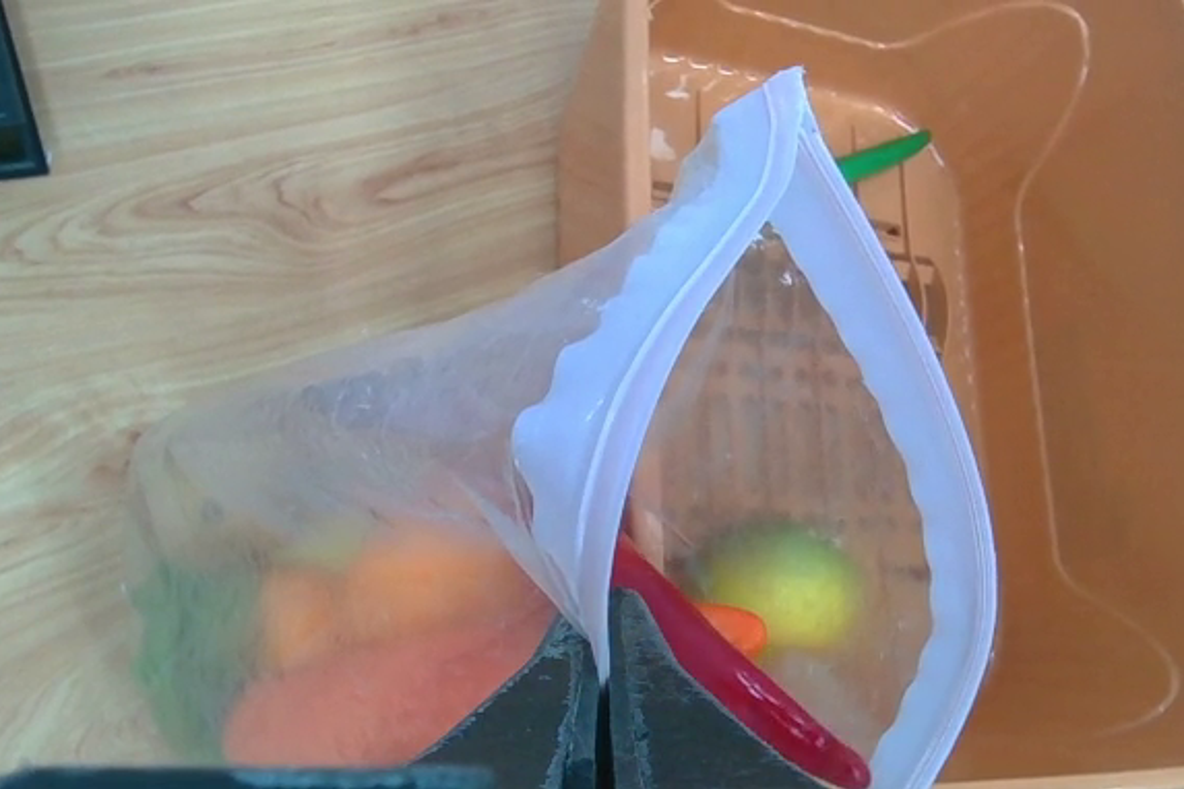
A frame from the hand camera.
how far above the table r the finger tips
around 26.4 centimeters
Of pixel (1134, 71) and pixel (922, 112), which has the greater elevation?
pixel (1134, 71)
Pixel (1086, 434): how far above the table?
around 7.6 centimeters
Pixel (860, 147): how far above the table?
around 2.2 centimeters
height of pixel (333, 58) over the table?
around 0.0 centimeters
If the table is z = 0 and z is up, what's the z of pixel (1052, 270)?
around 7.3 centimeters
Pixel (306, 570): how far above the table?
around 2.4 centimeters
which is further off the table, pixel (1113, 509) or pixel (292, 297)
pixel (1113, 509)
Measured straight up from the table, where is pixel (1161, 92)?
around 14.9 centimeters
